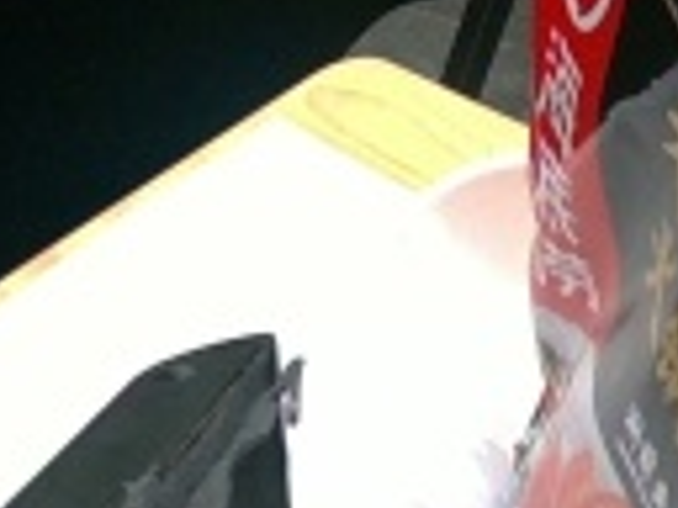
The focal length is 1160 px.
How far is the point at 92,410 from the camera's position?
0.396m

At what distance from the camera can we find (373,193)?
437 mm

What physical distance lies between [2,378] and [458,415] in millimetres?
191

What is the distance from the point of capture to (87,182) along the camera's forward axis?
1302 mm

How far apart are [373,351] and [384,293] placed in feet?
0.046

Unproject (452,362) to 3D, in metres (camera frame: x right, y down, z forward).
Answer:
(0.029, 0.027, 0.287)

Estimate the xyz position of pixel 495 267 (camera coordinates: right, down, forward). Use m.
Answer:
(0.039, 0.003, 0.280)

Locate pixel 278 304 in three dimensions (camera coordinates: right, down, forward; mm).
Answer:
(-19, 18, 405)

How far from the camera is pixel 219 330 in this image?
40.4 cm

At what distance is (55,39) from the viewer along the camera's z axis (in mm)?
1227

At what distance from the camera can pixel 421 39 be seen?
1.396 metres

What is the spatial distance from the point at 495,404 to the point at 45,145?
1031 millimetres

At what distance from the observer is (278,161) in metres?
0.469

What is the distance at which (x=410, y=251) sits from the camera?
27.0 centimetres

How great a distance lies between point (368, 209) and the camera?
0.430 meters

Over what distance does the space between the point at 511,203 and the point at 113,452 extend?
0.196 m
